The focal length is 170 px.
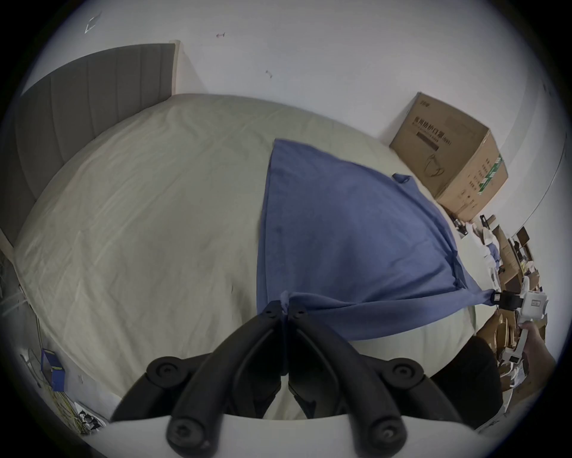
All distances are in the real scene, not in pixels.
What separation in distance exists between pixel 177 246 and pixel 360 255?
0.241 metres

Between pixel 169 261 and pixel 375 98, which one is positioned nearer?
pixel 169 261

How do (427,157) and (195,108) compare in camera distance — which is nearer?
(195,108)

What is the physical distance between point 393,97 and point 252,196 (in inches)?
46.01

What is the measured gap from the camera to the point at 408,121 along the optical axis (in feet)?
2.559

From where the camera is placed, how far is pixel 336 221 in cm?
25.8

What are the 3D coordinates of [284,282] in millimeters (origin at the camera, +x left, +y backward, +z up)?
(3, -179, -58)

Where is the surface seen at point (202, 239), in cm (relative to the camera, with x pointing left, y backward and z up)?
(10.5, -19.5, -1.2)

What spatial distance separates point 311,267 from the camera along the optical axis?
0.196 meters

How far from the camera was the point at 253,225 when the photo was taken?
0.229 metres

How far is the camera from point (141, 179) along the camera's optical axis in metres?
0.223

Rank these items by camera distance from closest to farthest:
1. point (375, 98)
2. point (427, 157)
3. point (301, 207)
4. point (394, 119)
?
1. point (301, 207)
2. point (427, 157)
3. point (375, 98)
4. point (394, 119)

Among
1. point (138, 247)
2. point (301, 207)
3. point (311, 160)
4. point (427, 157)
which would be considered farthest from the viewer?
point (427, 157)

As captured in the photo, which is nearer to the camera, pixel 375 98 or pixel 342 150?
pixel 342 150

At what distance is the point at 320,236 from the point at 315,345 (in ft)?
0.579

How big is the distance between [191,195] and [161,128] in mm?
353

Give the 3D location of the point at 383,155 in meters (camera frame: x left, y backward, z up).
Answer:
(-0.481, -0.698, 0.369)

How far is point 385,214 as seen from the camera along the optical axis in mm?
306

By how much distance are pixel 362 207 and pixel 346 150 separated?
34.7 cm

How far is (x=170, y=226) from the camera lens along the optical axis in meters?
0.192

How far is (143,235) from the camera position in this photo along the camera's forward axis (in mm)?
170

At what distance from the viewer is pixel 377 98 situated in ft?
2.441

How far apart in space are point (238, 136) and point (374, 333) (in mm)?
483
